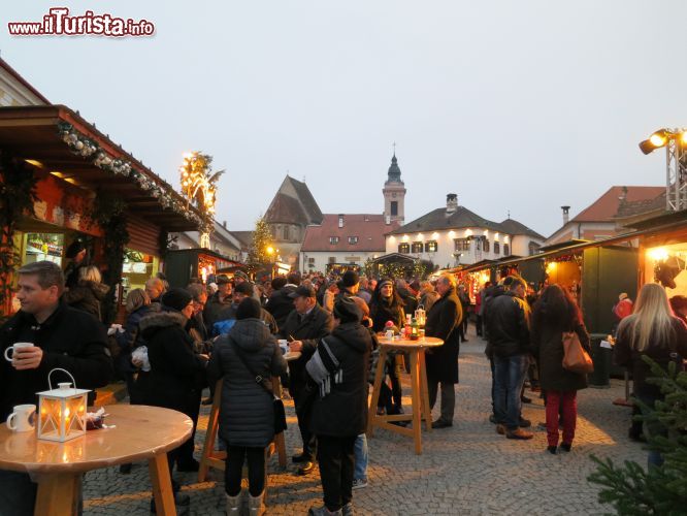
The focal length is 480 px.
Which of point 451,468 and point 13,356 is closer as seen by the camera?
point 13,356

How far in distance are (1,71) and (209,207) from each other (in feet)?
23.2

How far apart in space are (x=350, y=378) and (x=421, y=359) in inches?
99.5

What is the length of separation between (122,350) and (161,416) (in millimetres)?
2957

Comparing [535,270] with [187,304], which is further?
[535,270]

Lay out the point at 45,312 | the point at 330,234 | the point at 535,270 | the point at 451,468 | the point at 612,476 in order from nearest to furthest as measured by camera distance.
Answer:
the point at 612,476 → the point at 45,312 → the point at 451,468 → the point at 535,270 → the point at 330,234

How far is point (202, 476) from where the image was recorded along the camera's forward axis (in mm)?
4531

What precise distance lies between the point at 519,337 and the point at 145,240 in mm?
9206

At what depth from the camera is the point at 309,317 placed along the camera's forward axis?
5148mm

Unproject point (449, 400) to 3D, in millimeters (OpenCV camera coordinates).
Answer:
(1434, 1938, 6504)

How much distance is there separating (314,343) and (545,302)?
9.18 feet

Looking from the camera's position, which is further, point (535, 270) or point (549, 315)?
point (535, 270)

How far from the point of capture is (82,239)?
28.4 feet

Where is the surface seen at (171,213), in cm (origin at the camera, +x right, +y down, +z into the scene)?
(-389, -102, 1085)

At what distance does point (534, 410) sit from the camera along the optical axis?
7480 mm

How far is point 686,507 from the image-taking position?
1862 mm

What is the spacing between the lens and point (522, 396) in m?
8.02

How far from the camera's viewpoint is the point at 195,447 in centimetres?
545

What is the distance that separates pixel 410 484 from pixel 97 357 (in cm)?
314

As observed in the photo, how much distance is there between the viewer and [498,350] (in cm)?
611

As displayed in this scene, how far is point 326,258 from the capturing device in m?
75.5

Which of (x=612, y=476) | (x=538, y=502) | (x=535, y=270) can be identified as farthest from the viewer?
(x=535, y=270)

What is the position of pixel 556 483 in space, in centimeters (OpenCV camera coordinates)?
(205, 217, 461)
